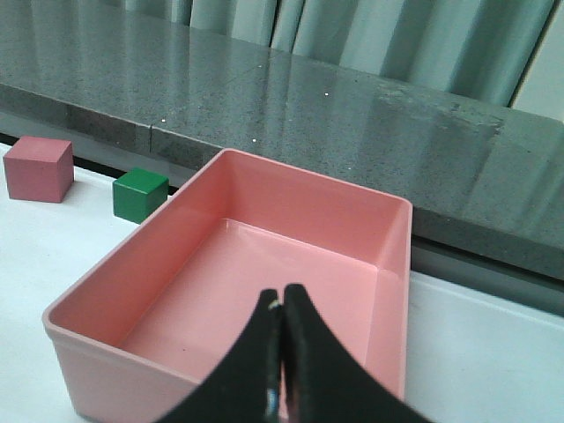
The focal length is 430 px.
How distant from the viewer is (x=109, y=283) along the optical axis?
34.5cm

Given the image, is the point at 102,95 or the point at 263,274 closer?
the point at 263,274

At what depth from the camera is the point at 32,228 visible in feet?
1.65

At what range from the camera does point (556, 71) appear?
972 millimetres

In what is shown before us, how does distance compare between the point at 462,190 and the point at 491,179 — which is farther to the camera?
the point at 491,179

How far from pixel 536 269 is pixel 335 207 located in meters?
0.24

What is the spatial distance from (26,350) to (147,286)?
109mm

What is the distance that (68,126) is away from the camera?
0.60 metres

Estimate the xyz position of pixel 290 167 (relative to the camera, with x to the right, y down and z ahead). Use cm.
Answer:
(1.3, -4.0, 51.9)

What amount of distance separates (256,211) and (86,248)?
0.20 metres

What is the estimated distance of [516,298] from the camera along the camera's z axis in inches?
21.22

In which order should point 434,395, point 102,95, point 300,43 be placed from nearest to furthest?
point 434,395, point 102,95, point 300,43

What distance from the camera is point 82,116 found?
22.91 inches

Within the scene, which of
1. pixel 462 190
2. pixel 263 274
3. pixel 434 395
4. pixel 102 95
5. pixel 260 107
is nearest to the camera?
pixel 434 395

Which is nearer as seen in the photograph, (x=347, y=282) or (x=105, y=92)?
(x=347, y=282)

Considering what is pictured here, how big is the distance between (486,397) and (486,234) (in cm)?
18.0

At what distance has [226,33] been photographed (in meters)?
1.14

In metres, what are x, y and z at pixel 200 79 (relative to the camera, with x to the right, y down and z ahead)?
(-0.140, -0.217, 0.776)

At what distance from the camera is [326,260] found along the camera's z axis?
543 mm

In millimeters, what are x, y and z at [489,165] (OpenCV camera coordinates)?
(329, -57, 685)

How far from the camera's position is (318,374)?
0.241 feet

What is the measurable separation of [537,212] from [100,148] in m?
0.59

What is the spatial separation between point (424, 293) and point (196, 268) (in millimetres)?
273
